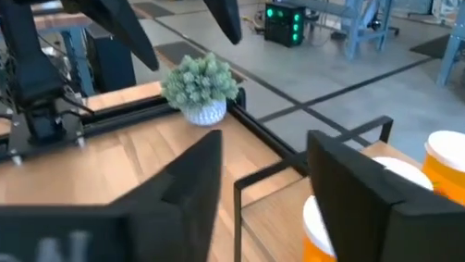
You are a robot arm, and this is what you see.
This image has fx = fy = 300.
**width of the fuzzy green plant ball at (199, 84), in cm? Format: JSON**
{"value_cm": 14.3}

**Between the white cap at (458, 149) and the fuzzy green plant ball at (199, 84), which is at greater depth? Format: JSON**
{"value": "fuzzy green plant ball"}

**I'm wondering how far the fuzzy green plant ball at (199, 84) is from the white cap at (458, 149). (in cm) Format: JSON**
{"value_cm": 43.7}

